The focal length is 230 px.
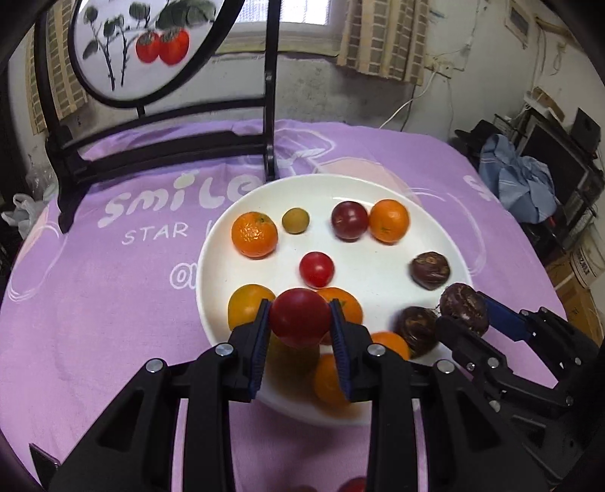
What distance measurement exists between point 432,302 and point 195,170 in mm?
343

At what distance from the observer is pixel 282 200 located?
0.25m

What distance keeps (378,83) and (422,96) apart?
231 millimetres

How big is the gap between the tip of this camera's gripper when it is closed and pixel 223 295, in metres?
0.08

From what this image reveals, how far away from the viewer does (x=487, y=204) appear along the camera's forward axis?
310mm

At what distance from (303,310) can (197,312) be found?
12.4 cm

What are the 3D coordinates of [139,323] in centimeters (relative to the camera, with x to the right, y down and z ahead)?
(-14.3, 6.7, 16.6)

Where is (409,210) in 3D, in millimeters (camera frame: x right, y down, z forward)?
(131, -46, 251)

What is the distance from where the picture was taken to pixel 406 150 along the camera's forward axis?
371 mm

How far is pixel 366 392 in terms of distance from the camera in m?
0.07

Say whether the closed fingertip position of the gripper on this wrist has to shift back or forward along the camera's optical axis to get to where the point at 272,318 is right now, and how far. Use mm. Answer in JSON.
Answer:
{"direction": "back", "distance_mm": 25}

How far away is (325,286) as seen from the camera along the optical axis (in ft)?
0.64

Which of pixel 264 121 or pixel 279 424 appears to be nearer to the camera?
pixel 279 424

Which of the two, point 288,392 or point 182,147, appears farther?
point 182,147

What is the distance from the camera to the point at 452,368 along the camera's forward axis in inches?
2.40

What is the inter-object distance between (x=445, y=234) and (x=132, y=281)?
33.6 centimetres

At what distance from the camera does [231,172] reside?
29.8cm

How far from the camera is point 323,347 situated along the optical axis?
152mm

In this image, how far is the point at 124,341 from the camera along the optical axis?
0.15 metres

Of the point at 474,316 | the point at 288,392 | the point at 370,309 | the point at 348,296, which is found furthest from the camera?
the point at 370,309

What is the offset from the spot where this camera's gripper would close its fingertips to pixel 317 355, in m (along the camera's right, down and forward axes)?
(0.012, 0.035, 0.012)

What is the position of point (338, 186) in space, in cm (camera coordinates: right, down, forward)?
(4.8, -7.5, 26.9)

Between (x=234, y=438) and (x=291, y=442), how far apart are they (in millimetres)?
42

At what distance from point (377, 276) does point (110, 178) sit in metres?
0.40

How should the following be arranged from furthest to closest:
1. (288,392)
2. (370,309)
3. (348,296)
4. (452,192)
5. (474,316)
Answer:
(452,192), (370,309), (348,296), (288,392), (474,316)

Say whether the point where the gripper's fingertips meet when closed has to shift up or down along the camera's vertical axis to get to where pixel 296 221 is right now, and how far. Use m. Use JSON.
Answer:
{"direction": "up", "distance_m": 0.063}

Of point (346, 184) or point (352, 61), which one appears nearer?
point (346, 184)
